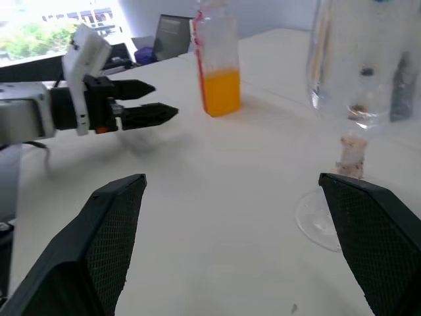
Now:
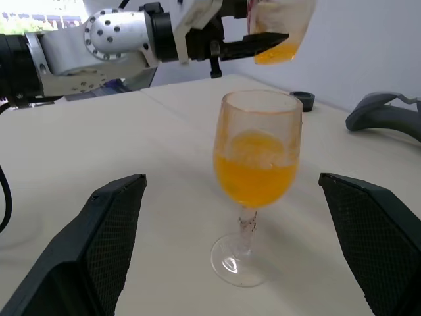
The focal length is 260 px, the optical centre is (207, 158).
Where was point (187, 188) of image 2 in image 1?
[248, 144]
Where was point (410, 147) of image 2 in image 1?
out of view
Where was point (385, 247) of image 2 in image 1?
on the gripper
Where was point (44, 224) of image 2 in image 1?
hidden
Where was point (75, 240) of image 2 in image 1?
on the gripper
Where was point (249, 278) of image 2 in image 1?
hidden
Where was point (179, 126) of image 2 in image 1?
hidden
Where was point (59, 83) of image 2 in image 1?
moved
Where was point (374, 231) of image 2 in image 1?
on the gripper
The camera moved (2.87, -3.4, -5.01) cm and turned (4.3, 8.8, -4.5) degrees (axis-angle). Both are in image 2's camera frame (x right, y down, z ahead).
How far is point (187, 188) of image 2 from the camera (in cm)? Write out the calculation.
In image 1: (248, 144)
Lens distortion: small
Without the rotation = (248, 144) rotated by (-4.3, -8.8, 4.5) degrees = (208, 165)
Shift in y = 165 − 188 = -23 px
Pixels from centre = 165 − 158 = 7 px
Depth = (focal length × move down − pixels from centre × move ahead) / shift = (260 × (-3.4) − 7 × (-5.01)) / (-23) = (-884 − (-35.07)) / (-23) = -848.93 / (-23) = 36.9 cm
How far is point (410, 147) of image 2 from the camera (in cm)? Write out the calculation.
In image 1: out of view, so can't triangulate
Depth by eye ≈ 49.1 cm
